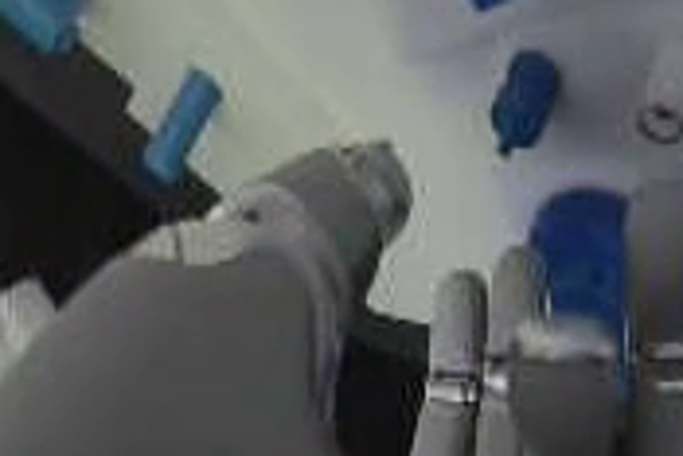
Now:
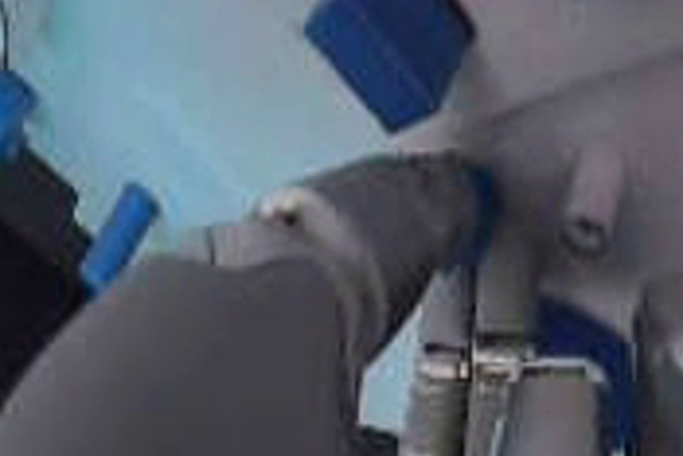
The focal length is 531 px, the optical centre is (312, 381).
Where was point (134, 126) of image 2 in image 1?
[200, 11]
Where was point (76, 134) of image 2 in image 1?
[136, 24]
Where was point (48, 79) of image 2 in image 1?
out of view
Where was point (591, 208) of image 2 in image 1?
[668, 97]
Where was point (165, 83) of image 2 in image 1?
out of view
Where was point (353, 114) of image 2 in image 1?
out of view
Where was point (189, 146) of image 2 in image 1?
[258, 29]
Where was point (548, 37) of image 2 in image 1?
out of view
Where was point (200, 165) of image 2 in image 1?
[269, 49]
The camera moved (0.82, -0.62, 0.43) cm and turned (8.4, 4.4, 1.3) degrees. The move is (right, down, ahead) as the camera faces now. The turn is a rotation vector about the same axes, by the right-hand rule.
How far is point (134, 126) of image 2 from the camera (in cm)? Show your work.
In image 1: (200, 11)
Lens distortion: too large to triangulate
Depth ~ 17.8 cm
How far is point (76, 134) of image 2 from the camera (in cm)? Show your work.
In image 1: (136, 24)
Lens distortion: too large to triangulate
Depth ~ 21.4 cm
